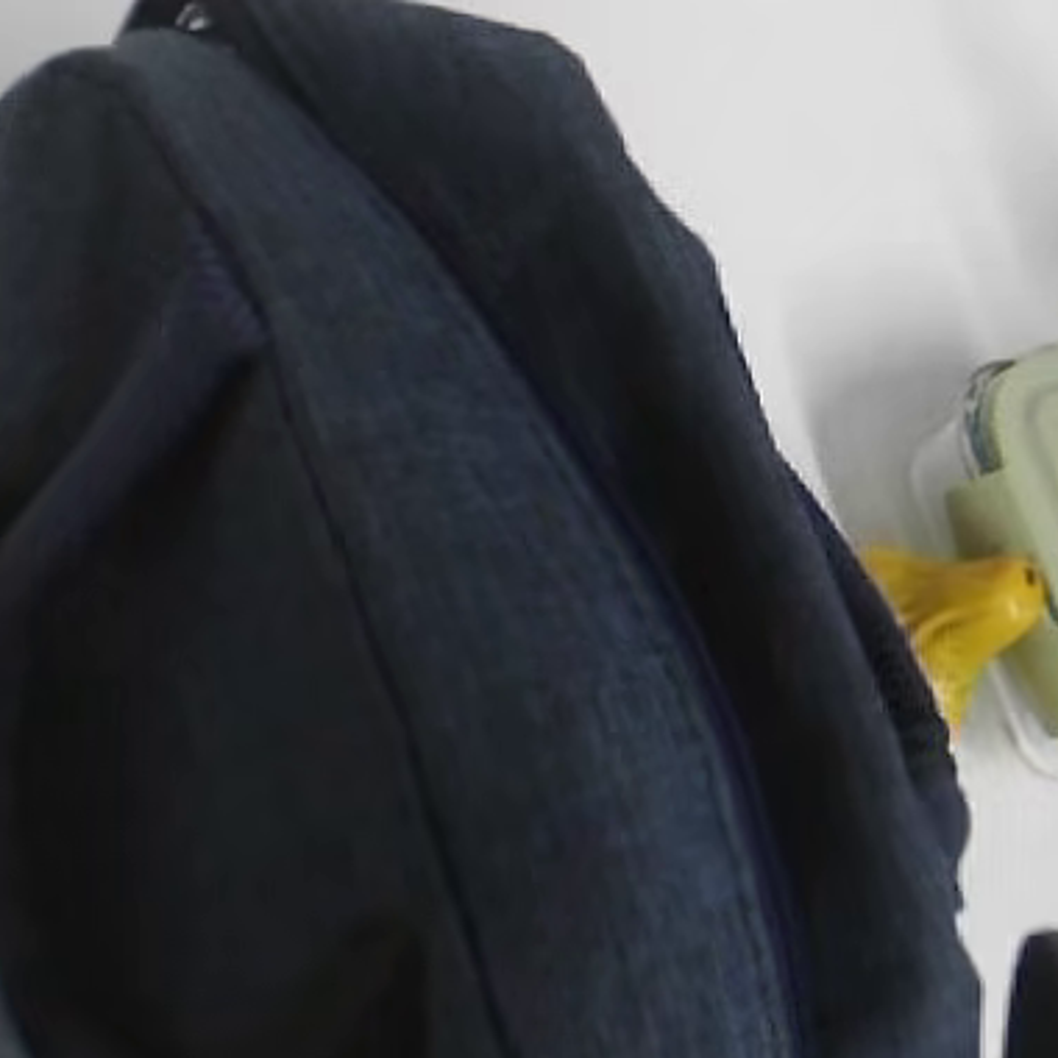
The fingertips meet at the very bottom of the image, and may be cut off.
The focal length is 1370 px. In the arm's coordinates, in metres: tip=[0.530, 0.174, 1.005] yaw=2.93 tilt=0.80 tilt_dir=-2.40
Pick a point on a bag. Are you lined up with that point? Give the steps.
Bag: pixel (360, 697)
Going straight down, the gripper lands at: (463, 1010)
Gap right in the image ≈ -0.014 m
Gap up in the image ≈ 0.039 m
Image right, in the arm's axes = (cos(yaw), sin(yaw)) = (cos(2.93), sin(2.93)) = (-0.978, 0.210)
Image up, in the arm's axes = (-sin(yaw), cos(yaw)) = (-0.210, -0.978)
Move = gap right × image right + gap up × image up = -0.014 × (-0.978, 0.210) + 0.039 × (-0.210, -0.978) = (0.006, -0.041) m
Goal = tip + move = (0.530, 0.174) + (0.006, -0.041) = (0.536, 0.133) m
Length of the move = √(0.006² + (-0.041)²) = 0.041 m
Lined up (within 0.02 m)? 0.041 ≥ 0.02, so no
